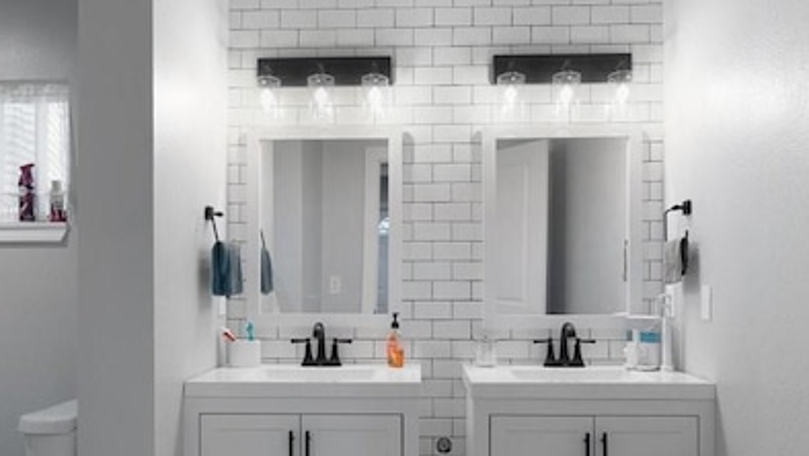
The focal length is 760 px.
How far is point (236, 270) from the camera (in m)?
2.98
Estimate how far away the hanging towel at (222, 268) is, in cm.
294.7
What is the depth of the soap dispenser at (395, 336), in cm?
322.9
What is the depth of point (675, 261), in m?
2.88
